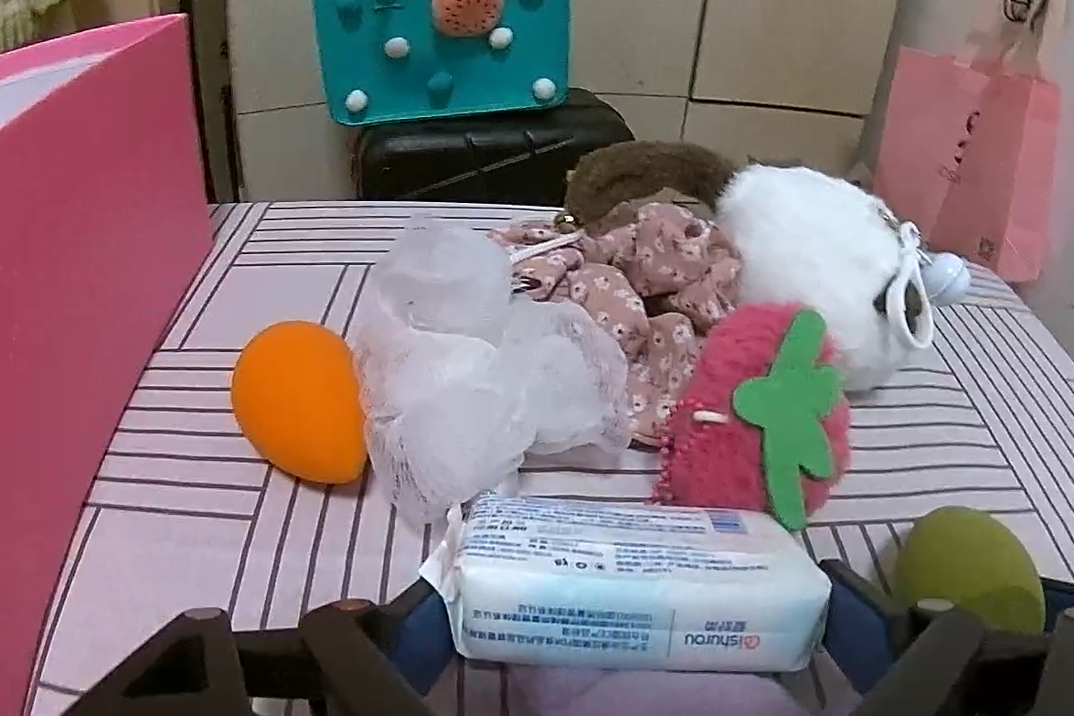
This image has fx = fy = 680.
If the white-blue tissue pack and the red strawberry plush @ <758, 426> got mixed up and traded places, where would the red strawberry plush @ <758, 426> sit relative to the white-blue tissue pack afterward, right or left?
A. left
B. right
A. left
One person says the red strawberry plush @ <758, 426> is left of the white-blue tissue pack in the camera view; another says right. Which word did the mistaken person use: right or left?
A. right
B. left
B. left
